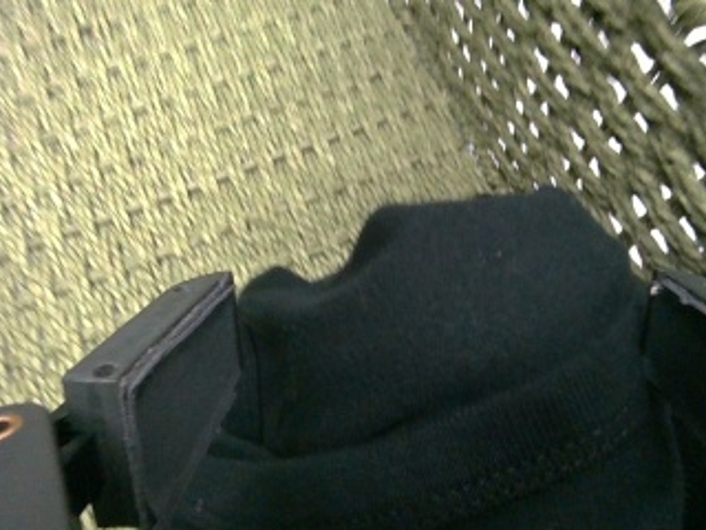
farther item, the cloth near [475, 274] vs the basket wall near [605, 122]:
The basket wall.
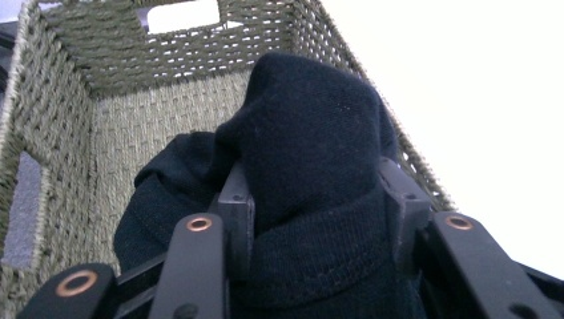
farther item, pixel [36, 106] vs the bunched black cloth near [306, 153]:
Pixel [36, 106].
